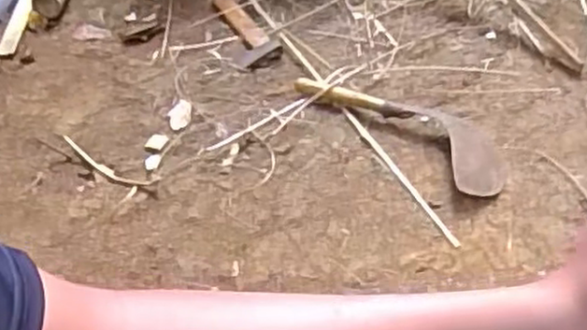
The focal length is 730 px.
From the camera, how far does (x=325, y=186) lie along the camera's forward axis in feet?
3.584

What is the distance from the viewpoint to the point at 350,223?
1019mm

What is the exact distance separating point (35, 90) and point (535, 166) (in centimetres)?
86.6

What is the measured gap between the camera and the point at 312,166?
1.125 metres

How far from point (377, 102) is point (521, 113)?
231 millimetres

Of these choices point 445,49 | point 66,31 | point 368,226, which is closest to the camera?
point 368,226

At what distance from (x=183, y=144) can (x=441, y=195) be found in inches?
16.38

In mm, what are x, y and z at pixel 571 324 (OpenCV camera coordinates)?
(145, 84, 379)

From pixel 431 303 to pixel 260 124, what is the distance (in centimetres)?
81.7

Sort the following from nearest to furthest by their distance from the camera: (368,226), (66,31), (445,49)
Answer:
(368,226) < (445,49) < (66,31)

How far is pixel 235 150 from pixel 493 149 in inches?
15.75

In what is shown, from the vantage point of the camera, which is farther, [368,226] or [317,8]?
[317,8]

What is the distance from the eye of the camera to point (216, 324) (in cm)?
39.4

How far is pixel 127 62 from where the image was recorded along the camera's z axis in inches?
54.75

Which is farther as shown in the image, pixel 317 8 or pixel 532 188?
pixel 317 8

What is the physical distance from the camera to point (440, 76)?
128.8 centimetres

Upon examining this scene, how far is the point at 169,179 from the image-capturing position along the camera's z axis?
111.9 centimetres

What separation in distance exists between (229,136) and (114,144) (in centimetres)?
18.9

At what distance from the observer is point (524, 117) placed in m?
1.185

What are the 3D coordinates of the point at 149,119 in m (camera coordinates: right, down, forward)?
(-0.243, -0.075, 1.235)

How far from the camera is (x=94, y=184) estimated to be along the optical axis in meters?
1.128

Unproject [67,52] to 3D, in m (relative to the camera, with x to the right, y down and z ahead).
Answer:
(-0.441, -0.217, 1.444)
